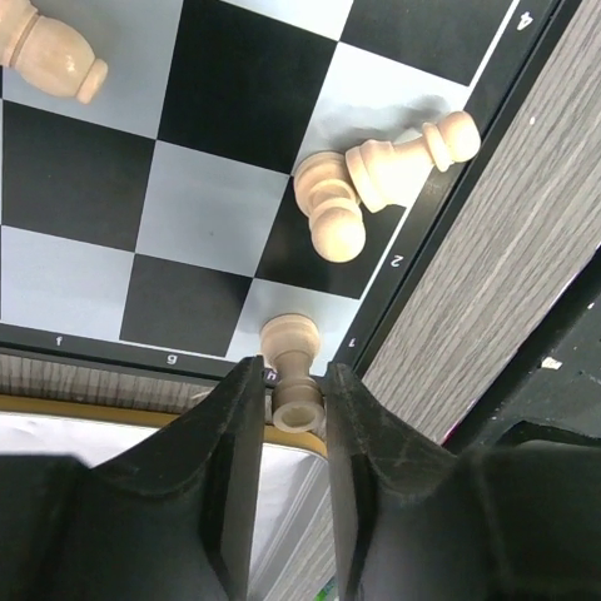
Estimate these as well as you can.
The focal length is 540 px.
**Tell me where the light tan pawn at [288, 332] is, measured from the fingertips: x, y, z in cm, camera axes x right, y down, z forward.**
(-0.1, -1.0, 0.5)

